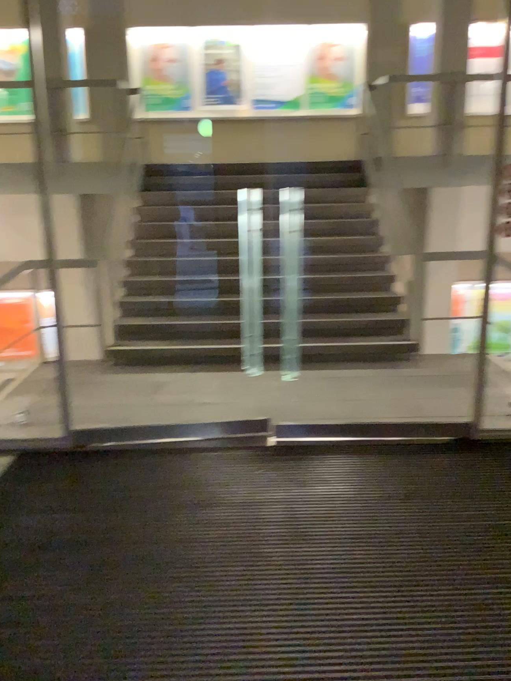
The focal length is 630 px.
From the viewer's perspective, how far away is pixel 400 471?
3.54 m

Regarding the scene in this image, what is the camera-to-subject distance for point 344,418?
423cm

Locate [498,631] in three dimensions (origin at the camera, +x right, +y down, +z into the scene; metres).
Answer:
(0.87, 1.04, 2.26)

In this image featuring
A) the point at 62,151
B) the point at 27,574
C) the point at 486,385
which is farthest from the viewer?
the point at 486,385

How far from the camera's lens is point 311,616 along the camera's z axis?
7.71 feet

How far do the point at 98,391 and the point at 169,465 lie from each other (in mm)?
1415

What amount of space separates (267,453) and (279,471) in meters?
0.25

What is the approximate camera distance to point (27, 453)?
381 cm

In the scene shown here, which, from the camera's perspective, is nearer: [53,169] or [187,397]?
[53,169]

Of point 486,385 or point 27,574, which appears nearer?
point 27,574

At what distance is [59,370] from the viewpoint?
404 cm

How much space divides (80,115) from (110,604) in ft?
8.41

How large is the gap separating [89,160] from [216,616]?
8.39ft

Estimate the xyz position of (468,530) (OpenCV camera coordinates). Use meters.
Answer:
(0.98, 0.88, 2.90)

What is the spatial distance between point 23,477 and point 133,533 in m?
0.94

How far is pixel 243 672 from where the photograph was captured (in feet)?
6.83

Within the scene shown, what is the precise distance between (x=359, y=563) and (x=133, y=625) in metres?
0.97

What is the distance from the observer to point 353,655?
2151mm

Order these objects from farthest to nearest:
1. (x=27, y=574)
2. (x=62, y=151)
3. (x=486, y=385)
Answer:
1. (x=486, y=385)
2. (x=62, y=151)
3. (x=27, y=574)

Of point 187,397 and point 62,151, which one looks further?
point 187,397

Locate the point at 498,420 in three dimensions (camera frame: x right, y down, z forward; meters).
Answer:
(1.54, 0.51, 3.99)

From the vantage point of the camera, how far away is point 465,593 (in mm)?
2470

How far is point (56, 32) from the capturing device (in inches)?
132
